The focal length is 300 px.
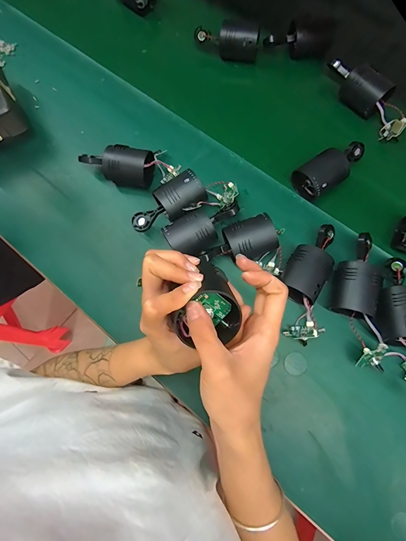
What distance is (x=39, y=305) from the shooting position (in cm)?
119.1

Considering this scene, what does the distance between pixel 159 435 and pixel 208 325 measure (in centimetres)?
15.5

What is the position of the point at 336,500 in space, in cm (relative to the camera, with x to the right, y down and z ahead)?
(16.2, 27.9, 36.6)

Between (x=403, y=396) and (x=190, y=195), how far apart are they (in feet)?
1.286

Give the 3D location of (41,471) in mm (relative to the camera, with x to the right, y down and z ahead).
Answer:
(-115, 142, 217)

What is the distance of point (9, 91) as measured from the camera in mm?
501

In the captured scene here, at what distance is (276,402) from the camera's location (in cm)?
39.7

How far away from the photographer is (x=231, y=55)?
0.533 meters

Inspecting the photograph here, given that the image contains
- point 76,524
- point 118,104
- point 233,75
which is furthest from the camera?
point 233,75

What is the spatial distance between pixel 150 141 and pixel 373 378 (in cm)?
49.4

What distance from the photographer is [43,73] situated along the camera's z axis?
0.563m

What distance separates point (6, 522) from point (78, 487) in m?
0.044

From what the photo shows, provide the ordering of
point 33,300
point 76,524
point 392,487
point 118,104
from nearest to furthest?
point 76,524
point 392,487
point 118,104
point 33,300

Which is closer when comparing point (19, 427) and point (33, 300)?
point (19, 427)

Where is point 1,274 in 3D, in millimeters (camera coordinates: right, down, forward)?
(-434, 7, 647)

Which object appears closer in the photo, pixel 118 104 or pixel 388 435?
pixel 388 435

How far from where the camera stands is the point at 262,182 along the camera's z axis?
475 millimetres

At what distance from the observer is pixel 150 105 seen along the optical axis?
518 mm

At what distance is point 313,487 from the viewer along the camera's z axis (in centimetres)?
37.0

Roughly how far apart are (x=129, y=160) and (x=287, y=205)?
0.818 feet

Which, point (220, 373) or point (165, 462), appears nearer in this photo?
point (220, 373)

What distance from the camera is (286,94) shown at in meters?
0.617

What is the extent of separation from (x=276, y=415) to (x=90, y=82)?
0.643m
